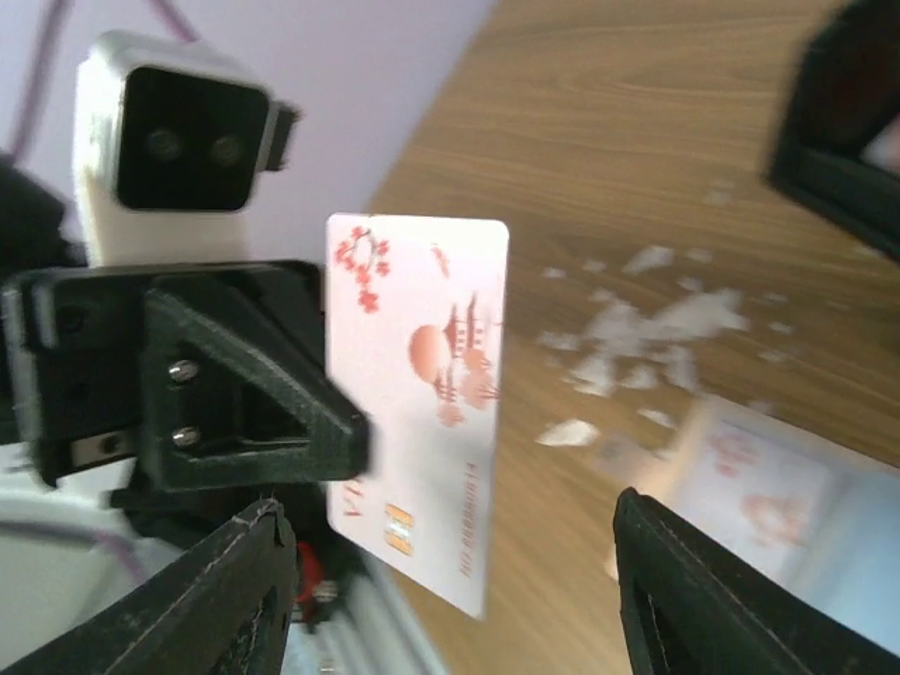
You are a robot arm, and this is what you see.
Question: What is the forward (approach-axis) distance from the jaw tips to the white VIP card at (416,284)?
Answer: 4.0 centimeters

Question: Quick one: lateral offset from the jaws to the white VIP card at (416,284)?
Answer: 0.8 centimeters left

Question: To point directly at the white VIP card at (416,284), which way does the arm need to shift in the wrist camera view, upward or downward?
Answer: up

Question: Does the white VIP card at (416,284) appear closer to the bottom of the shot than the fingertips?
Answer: no

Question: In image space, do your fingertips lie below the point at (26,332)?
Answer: yes

